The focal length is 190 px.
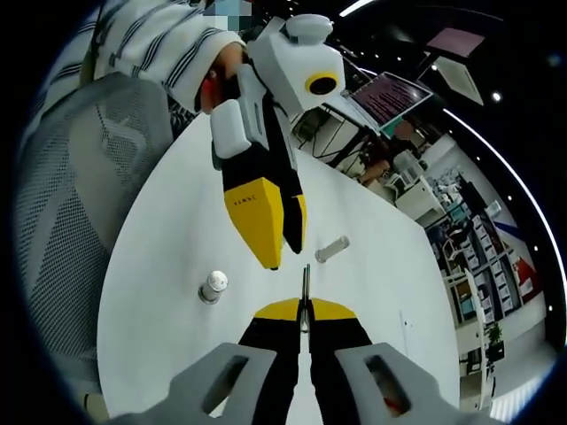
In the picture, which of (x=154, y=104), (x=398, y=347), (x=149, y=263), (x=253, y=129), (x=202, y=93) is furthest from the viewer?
(x=398, y=347)

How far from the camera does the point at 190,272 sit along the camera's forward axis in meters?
0.196

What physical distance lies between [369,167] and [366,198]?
5.606ft

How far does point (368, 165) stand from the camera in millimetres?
2128

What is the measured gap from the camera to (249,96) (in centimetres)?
9.3

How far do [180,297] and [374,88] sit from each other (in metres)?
0.863

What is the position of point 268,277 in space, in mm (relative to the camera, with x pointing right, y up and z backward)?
(-37, -86, -254)

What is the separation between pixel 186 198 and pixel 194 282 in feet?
0.413

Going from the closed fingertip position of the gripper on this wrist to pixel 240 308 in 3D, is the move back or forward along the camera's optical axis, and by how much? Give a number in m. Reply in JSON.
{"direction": "forward", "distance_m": 0.080}

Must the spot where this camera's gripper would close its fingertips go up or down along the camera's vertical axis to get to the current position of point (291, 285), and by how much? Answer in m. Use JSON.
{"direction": "down", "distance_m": 0.041}

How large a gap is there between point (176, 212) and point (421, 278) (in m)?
0.744

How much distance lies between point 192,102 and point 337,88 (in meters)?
0.122

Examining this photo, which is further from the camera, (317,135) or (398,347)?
(317,135)

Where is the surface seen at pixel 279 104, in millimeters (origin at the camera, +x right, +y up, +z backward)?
(-14, 98, -144)

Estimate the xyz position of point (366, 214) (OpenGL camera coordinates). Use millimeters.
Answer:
(213, 6, -537)

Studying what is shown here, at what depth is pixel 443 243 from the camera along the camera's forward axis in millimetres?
2938

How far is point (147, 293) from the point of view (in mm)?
149

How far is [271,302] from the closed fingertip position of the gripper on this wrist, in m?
0.126

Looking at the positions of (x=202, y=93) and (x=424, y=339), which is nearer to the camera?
(x=202, y=93)

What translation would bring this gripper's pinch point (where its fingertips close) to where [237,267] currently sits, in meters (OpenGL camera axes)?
(-0.081, -0.006, -0.111)

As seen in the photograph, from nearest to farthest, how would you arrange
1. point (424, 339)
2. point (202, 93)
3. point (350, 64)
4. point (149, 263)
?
point (202, 93)
point (149, 263)
point (424, 339)
point (350, 64)

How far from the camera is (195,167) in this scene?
28.5 centimetres

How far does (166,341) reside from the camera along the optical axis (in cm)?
13.2

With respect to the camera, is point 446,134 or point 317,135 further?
point 446,134

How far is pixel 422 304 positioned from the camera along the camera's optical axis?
461 millimetres

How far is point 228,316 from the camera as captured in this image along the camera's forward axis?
19.1cm

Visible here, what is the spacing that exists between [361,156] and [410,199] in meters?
1.519
